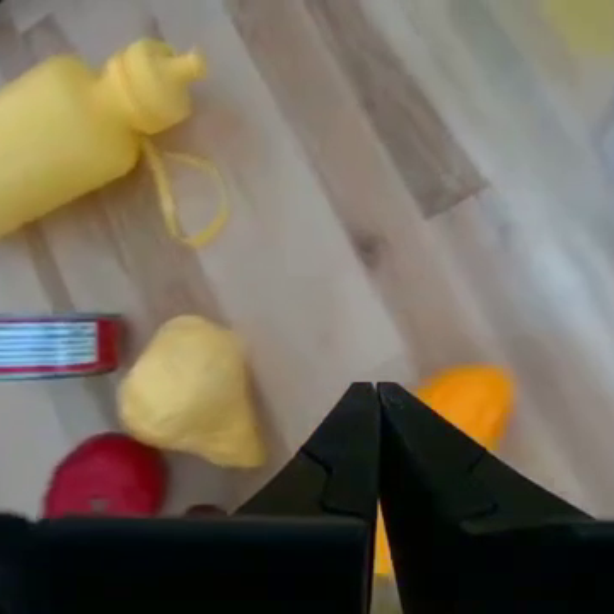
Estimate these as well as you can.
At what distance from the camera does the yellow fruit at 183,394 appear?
10.6 in
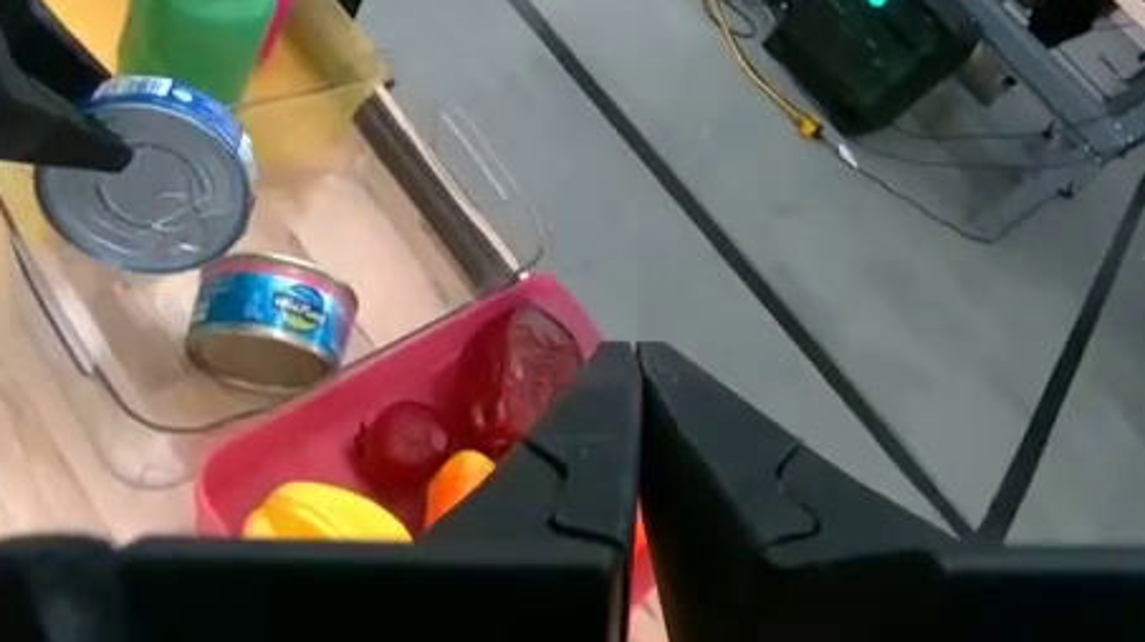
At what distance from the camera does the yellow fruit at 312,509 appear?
15.5 in
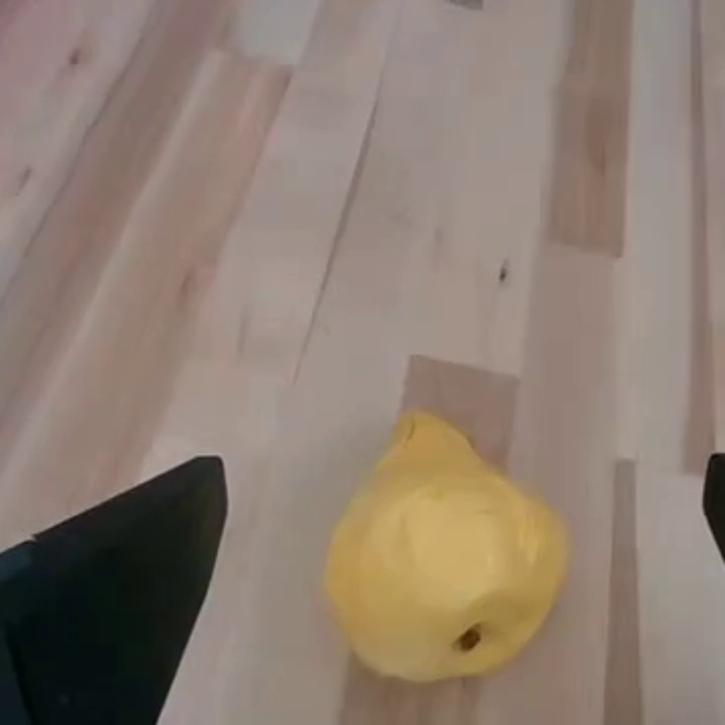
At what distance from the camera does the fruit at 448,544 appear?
6.8 in
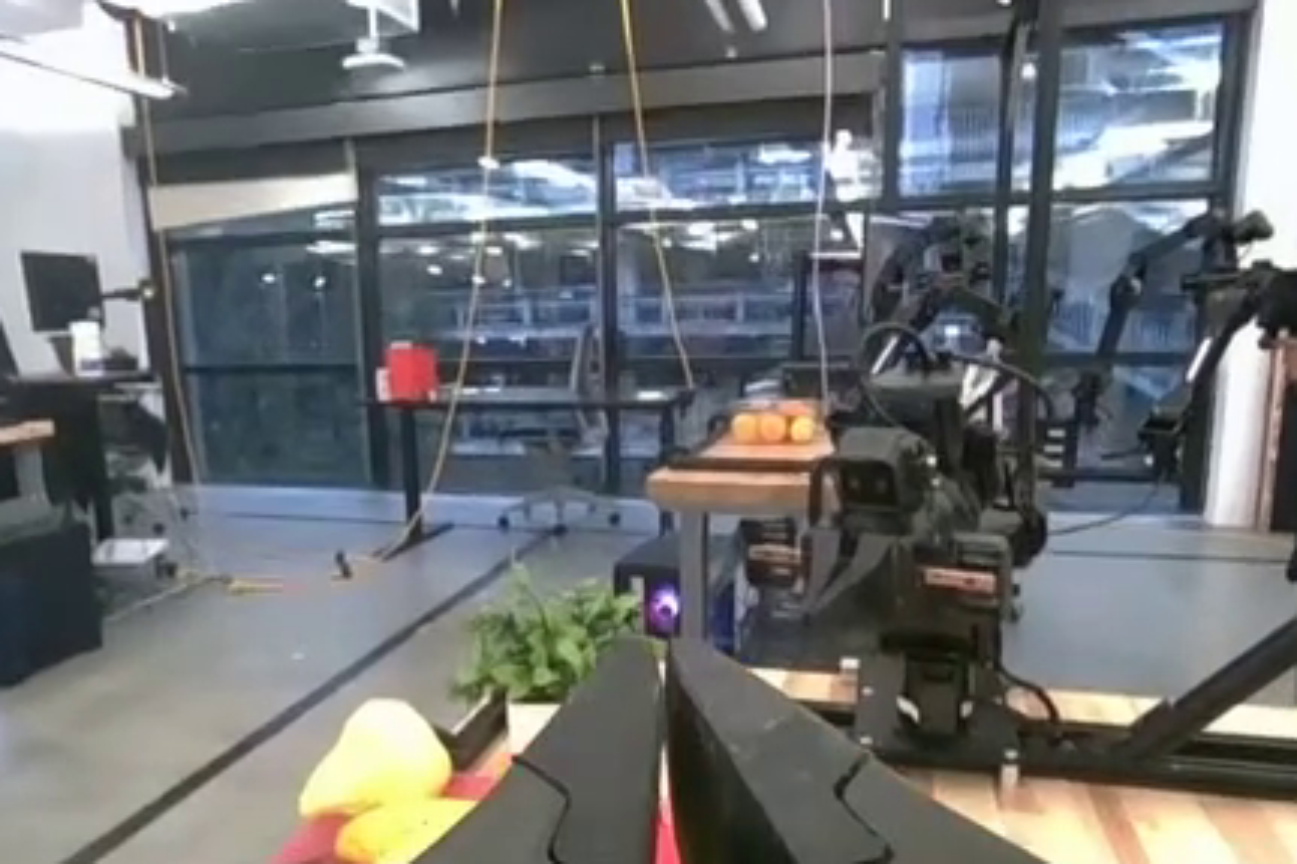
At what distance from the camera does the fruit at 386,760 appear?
22.8 in
